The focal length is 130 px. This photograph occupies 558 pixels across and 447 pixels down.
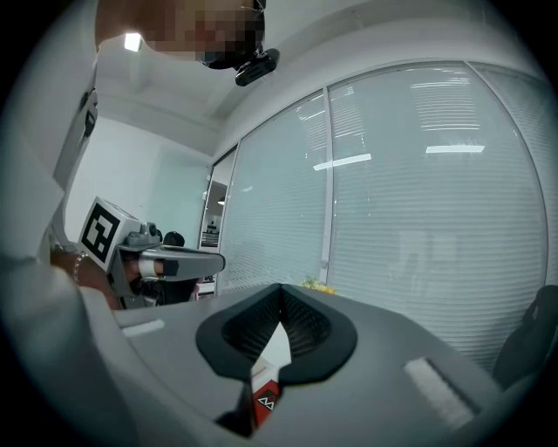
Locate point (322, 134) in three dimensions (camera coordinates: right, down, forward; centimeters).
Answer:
(24.8, -50.6, 68.9)

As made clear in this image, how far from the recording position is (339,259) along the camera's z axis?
0.524 m

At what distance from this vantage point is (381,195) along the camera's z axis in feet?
1.477

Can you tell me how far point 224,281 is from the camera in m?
1.115

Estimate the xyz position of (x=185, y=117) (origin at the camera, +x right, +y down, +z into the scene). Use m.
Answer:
(-1.769, -1.894, 1.750)

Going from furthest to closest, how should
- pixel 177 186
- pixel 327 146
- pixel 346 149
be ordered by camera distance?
pixel 177 186
pixel 327 146
pixel 346 149

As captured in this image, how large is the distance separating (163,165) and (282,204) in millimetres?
2121

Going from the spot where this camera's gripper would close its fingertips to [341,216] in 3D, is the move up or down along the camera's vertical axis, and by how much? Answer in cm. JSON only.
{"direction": "up", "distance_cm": 6.4}

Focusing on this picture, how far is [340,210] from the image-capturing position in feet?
1.834

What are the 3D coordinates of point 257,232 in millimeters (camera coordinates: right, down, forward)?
(-161, 92, 909)

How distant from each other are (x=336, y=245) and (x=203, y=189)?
2.282 m

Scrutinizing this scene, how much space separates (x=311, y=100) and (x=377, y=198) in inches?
35.67

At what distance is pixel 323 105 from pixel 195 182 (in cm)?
214.3

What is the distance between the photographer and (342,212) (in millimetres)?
552

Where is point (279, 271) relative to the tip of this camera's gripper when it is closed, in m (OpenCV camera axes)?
(0.000, 0.243, 0.619)

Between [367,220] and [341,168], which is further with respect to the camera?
[341,168]

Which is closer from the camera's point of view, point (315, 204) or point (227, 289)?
point (315, 204)

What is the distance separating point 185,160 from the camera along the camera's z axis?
5.965 ft

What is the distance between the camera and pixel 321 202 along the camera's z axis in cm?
63.2

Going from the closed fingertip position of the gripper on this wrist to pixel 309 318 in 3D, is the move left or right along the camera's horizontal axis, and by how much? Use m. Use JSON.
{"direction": "right", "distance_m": 0.025}

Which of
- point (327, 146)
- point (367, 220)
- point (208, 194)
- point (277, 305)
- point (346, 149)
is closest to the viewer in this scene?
point (277, 305)

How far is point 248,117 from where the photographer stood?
145.3 cm

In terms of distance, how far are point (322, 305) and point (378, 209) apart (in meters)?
0.535

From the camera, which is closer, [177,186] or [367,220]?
[367,220]

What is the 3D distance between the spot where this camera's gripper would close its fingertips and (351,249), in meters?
0.501

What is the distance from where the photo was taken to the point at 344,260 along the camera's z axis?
510mm

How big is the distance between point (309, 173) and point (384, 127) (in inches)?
17.97
